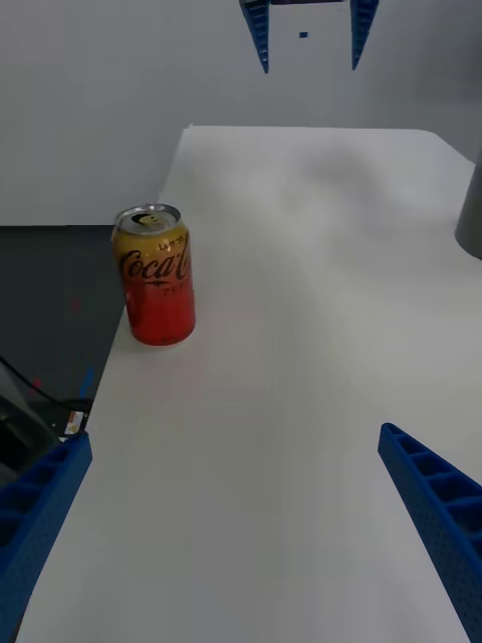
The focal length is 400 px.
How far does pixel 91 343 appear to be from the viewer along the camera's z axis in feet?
5.05

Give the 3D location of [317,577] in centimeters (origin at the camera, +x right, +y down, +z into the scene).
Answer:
(4.9, 15.2, 23.5)

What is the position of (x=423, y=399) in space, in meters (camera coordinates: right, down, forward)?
(0.163, 0.065, 0.343)

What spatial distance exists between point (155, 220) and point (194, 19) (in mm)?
1589

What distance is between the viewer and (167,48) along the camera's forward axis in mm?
1550

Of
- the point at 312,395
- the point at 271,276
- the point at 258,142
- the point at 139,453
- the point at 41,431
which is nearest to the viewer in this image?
the point at 139,453

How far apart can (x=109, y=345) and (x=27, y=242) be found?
96.0 cm

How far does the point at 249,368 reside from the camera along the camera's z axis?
14.23 inches

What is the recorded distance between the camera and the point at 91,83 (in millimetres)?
1638

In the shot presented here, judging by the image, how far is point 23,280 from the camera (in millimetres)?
1821

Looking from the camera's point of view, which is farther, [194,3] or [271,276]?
[194,3]

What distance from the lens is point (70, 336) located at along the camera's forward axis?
1566 millimetres

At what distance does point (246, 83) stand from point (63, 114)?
2.657 ft

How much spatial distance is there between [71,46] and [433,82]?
148.3 cm

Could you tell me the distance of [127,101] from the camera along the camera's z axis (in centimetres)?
169.1

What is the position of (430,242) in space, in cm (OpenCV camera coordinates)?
(27.3, -11.6, 55.4)

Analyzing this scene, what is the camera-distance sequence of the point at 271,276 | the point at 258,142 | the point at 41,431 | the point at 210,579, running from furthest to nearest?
the point at 258,142 → the point at 41,431 → the point at 271,276 → the point at 210,579

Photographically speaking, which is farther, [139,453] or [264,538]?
[139,453]

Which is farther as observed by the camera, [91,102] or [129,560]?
[91,102]

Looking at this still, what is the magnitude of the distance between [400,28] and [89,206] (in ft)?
5.23

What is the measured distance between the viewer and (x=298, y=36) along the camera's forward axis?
4.982 ft

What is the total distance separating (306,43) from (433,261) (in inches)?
56.76

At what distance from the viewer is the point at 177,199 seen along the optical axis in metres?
0.63
